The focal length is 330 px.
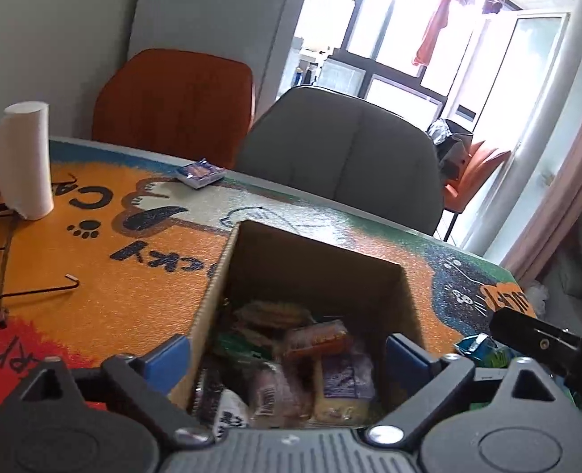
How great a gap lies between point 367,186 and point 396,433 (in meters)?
0.718

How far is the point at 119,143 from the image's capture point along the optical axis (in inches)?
31.86

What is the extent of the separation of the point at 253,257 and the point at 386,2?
319.1 centimetres

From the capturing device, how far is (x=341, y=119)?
720 mm

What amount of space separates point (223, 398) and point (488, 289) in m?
0.506

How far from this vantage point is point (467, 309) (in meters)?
0.436

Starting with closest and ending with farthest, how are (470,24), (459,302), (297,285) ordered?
(297,285)
(459,302)
(470,24)

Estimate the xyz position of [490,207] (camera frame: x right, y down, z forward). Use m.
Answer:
(1.194, -0.194, 1.739)

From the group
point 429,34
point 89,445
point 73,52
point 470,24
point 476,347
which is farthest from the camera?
point 470,24

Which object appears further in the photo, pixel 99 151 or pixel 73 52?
pixel 73 52

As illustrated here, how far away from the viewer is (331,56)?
2.754 meters

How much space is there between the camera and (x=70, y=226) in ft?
1.132

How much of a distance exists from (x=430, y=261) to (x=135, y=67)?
0.886 metres

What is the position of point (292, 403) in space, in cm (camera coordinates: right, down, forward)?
(0.1, 10.8, 19.8)

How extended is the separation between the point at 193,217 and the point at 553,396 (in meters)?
0.425

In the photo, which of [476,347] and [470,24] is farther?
[470,24]

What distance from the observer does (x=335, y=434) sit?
5.8cm

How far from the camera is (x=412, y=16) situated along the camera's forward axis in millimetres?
2439

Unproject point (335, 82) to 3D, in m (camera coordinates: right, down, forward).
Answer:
(0.424, -1.476, 2.920)

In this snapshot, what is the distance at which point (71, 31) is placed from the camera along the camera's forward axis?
1.992 feet

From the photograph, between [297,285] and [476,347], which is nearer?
[297,285]

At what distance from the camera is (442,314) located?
1.342ft

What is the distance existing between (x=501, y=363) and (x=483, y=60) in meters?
3.052
